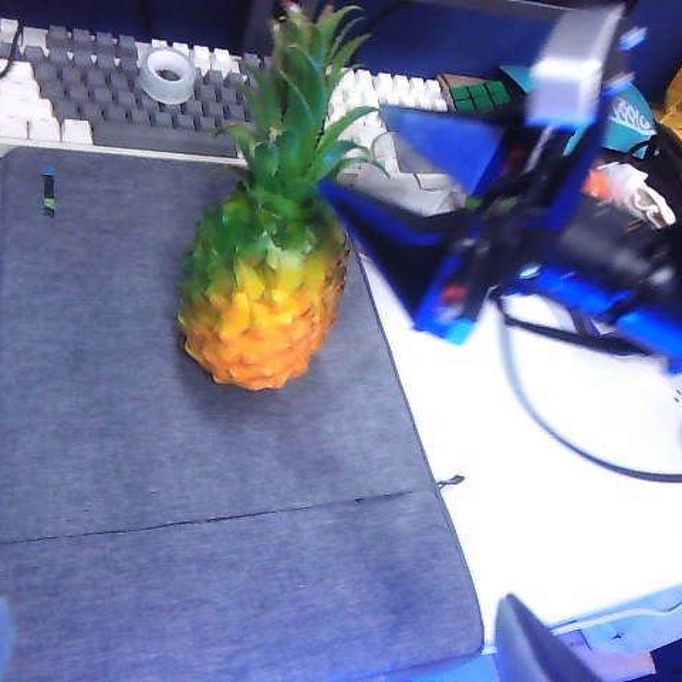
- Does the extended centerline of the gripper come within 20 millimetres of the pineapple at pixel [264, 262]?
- No.
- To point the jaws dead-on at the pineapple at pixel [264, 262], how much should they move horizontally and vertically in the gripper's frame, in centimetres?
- You'd move 1.8 centimetres to the left and 5.0 centimetres down.
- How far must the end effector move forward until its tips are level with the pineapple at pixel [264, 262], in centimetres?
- Roughly 25.9 centimetres ahead of the tips.
